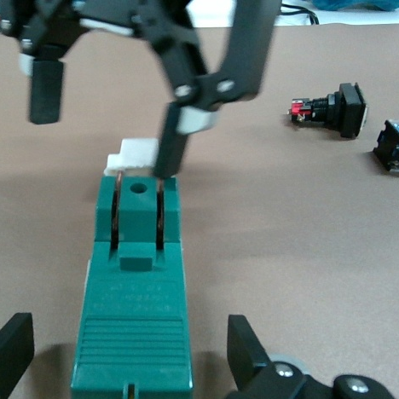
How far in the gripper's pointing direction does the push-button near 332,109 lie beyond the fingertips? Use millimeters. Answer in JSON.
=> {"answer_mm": 156}
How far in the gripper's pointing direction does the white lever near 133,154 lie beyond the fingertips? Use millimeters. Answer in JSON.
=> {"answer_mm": 39}
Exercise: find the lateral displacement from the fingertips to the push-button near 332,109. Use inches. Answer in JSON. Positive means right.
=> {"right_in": 7.1}
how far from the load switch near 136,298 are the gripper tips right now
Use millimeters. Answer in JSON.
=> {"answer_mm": 34}
